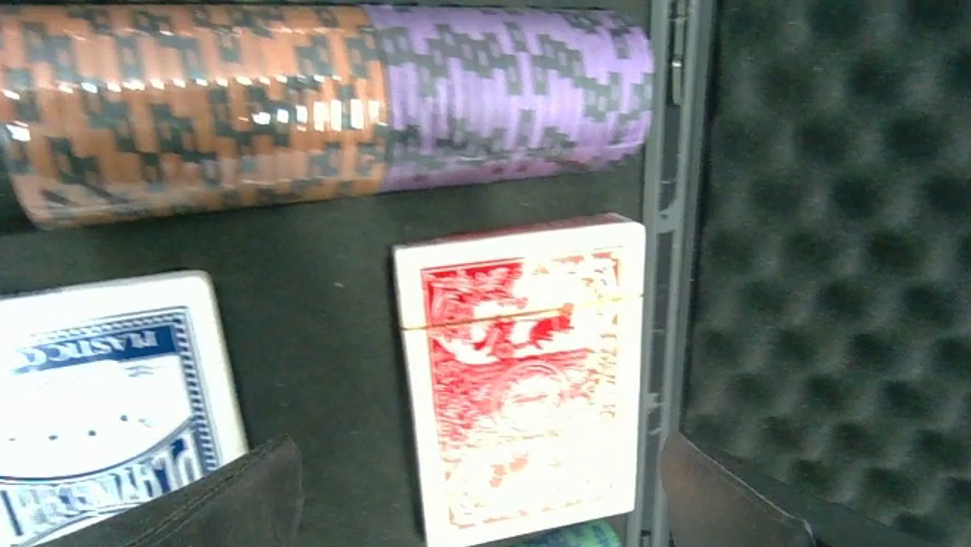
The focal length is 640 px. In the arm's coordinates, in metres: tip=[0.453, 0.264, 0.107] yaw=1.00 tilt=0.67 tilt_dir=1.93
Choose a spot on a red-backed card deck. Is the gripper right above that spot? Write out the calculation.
Red-backed card deck: at (519, 296)
Spot straight below the gripper: (423, 401)
Error right in the picture ~ 0.027 m
Error up in the picture ~ 0.025 m
Picture right, in the arm's axes = (cos(yaw), sin(yaw)) = (cos(1.00), sin(1.00)) = (0.540, 0.841)
Picture up, in the arm's axes = (-sin(yaw), cos(yaw)) = (-0.841, 0.540)
Move = error right * picture right + error up * picture up = 0.027 * (0.540, 0.841) + 0.025 * (-0.841, 0.540) = (-0.006, 0.036) m
New position = tip + move = (0.453, 0.264) + (-0.006, 0.036) = (0.447, 0.300) m
Distance to move = sqrt((-0.006)**2 + 0.036**2) = 0.036 m
Lined up (within 0.02 m)? 0.036 >= 0.02, so no
